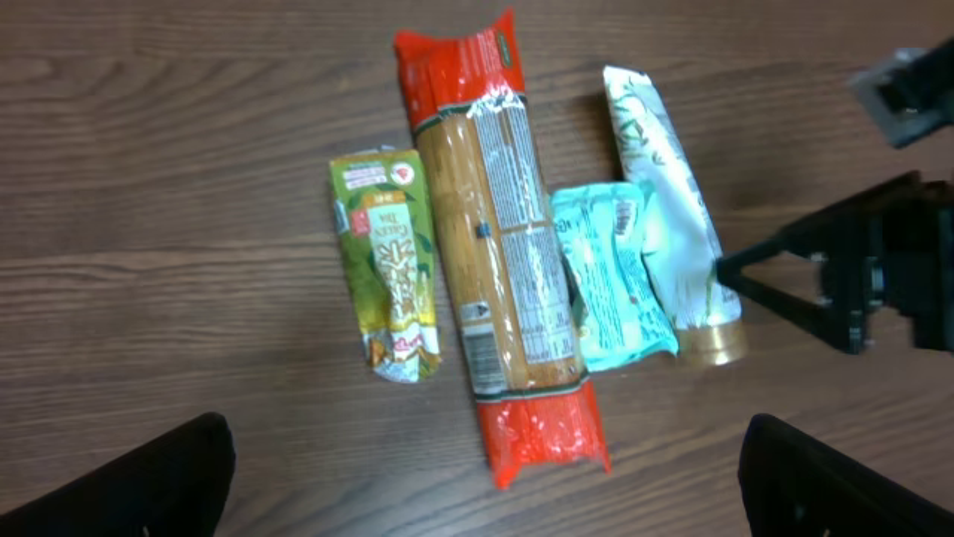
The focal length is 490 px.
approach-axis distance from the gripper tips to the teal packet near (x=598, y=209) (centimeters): 24.2
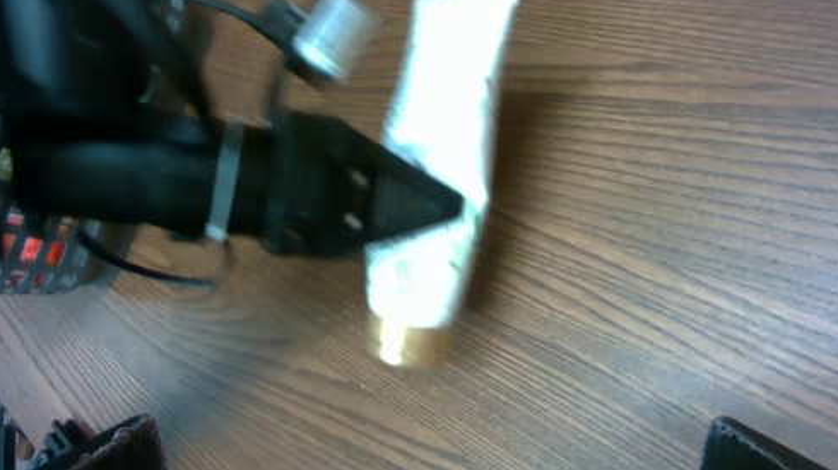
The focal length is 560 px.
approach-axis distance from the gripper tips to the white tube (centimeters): 23.3
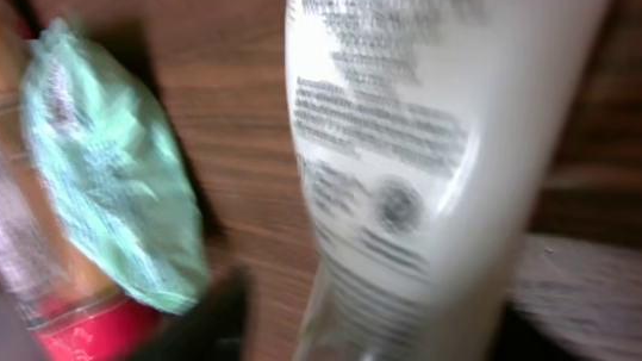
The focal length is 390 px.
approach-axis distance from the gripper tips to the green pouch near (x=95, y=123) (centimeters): 6.4
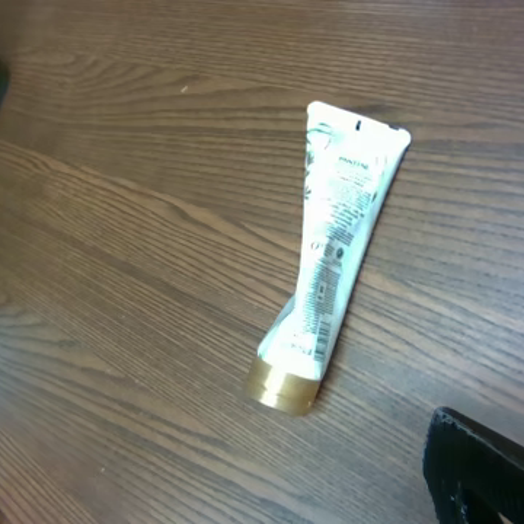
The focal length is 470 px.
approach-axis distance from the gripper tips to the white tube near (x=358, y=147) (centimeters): 24.7
